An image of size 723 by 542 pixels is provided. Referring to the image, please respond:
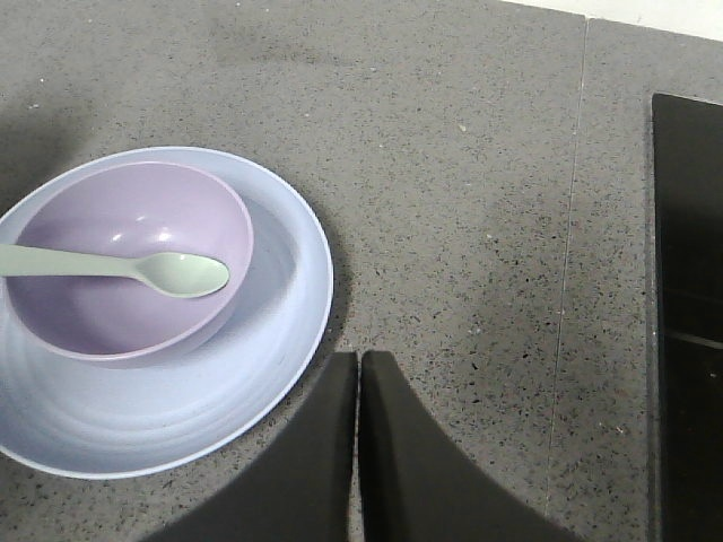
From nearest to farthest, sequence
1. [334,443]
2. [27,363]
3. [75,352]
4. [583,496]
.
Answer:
[334,443] → [75,352] → [583,496] → [27,363]

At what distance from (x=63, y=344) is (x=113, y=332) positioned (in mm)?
43

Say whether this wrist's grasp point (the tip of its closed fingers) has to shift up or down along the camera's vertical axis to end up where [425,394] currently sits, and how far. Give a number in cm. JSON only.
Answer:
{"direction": "down", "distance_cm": 5.5}

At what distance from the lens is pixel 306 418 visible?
8.8cm

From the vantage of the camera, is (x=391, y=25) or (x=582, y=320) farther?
(x=391, y=25)

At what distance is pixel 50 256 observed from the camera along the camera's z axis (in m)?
0.32

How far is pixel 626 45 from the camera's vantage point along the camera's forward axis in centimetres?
54.3

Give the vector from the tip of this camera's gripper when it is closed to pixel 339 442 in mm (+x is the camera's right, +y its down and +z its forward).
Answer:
(-3, -3, -39)

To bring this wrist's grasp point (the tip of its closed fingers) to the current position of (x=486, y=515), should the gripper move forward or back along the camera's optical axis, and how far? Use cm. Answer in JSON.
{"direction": "back", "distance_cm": 5.8}

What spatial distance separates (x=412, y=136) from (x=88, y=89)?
0.29m

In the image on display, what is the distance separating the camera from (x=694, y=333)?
35.3cm

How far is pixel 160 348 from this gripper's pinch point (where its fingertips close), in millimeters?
189

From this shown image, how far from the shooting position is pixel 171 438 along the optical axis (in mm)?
300

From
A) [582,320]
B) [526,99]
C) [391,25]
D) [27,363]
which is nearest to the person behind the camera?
[27,363]

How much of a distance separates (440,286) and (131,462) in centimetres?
21.1

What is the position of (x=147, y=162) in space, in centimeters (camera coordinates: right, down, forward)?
(-13.7, -5.8, 36.0)

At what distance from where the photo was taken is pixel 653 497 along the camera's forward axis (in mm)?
303

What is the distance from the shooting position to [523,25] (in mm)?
562

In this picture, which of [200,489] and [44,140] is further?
[44,140]

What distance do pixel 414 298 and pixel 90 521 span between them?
22.1cm

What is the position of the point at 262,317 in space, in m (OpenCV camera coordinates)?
(-0.062, 0.042, 0.354)

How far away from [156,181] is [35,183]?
0.13 metres

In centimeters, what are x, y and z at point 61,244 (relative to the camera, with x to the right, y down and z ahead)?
(-18.5, -0.5, 34.8)

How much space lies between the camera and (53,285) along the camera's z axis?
1.090ft

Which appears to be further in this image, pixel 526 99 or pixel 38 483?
pixel 526 99

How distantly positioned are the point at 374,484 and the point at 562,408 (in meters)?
0.28

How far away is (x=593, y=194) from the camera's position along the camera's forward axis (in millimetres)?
428
